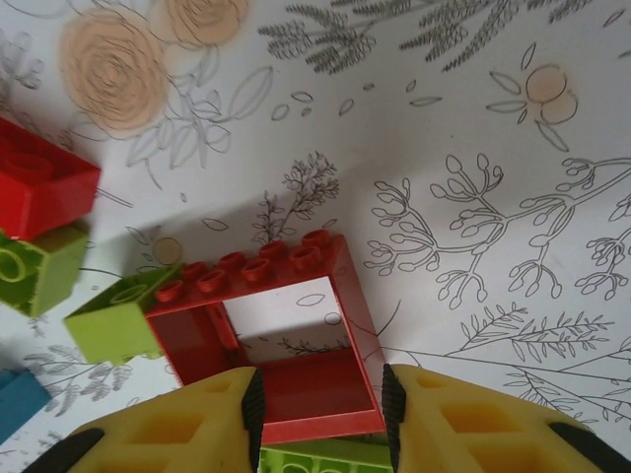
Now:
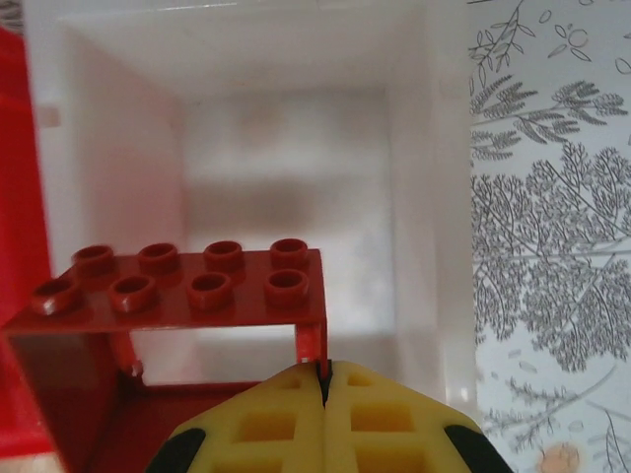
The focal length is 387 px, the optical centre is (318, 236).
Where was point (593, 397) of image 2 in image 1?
out of view
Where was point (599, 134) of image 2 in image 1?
out of view
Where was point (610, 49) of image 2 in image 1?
out of view
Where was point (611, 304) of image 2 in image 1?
out of view
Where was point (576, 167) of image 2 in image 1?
out of view
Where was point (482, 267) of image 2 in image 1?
out of view
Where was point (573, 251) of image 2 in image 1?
out of view
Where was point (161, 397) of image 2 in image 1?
moved
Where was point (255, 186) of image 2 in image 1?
out of view
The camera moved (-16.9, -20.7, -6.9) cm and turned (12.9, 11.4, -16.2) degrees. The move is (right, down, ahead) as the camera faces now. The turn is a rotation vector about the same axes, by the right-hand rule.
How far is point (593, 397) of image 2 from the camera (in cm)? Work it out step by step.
Same point in image 1: out of view, so can't triangulate
Depth ≈ 18.6 cm
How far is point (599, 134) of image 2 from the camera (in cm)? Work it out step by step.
Same point in image 1: out of view, so can't triangulate
Depth ≈ 17.5 cm
